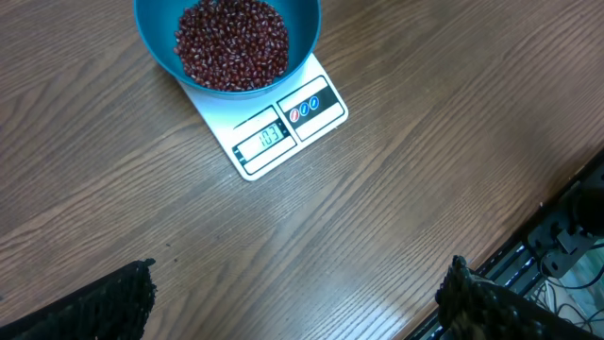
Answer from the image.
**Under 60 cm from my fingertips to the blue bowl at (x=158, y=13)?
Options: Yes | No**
Yes

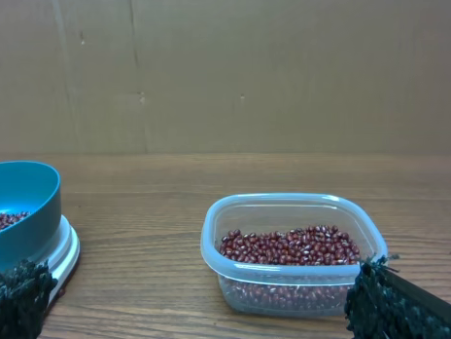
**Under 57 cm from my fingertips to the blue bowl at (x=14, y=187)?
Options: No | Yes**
Yes

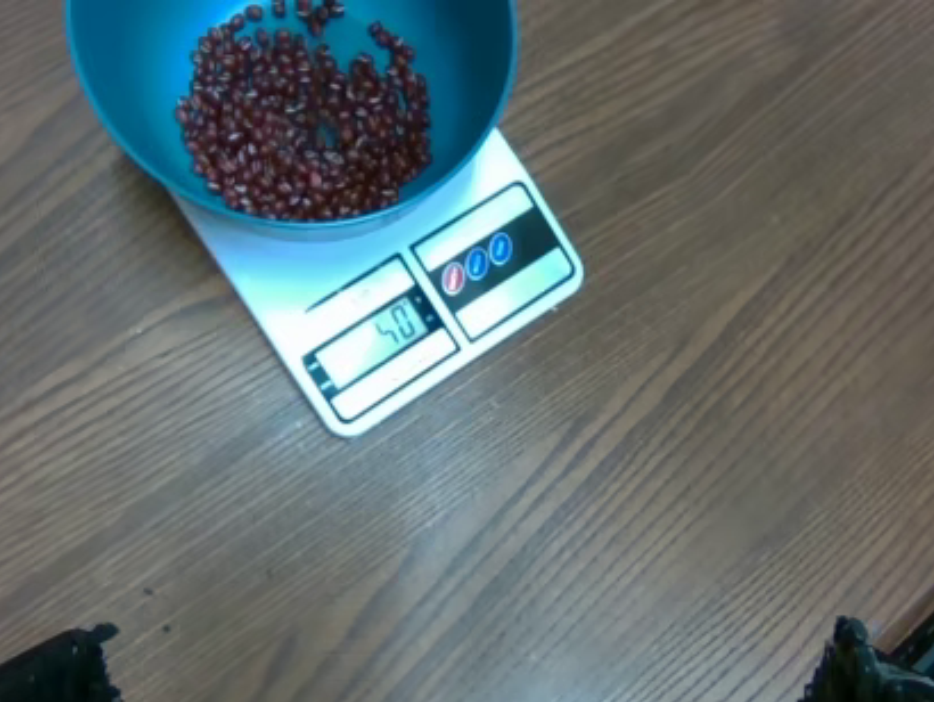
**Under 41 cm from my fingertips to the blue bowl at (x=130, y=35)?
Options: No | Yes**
Yes

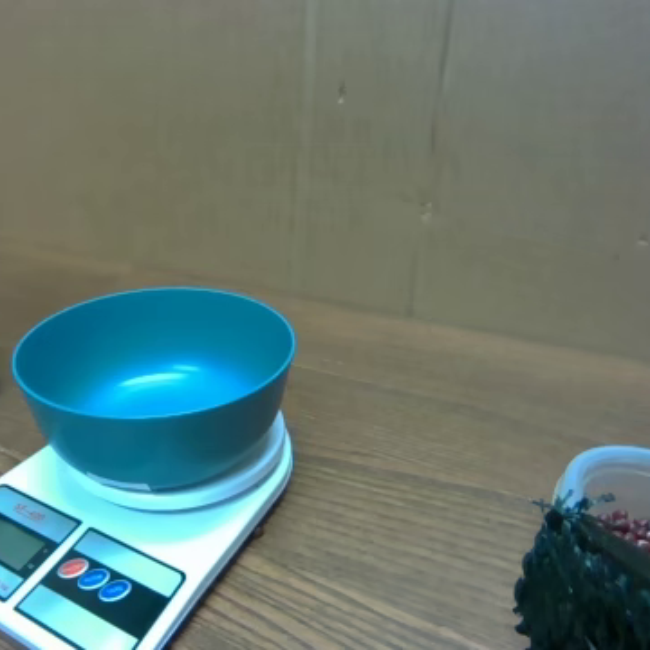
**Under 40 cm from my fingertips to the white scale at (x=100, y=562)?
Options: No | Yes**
Yes

